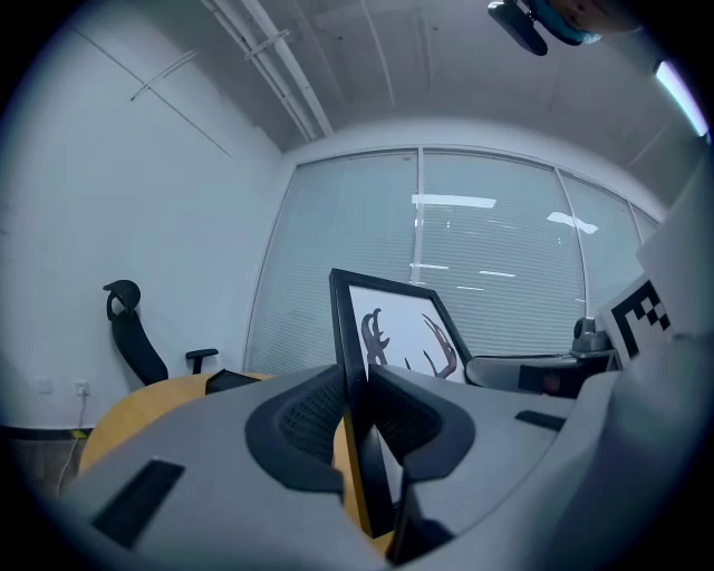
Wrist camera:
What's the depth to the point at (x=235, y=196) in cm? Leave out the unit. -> 116
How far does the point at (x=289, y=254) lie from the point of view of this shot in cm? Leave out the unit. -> 123
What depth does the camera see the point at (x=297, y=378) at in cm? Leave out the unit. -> 8
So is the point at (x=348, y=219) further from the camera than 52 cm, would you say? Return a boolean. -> true
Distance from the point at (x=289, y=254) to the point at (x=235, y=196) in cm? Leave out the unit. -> 73
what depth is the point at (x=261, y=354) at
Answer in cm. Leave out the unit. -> 113
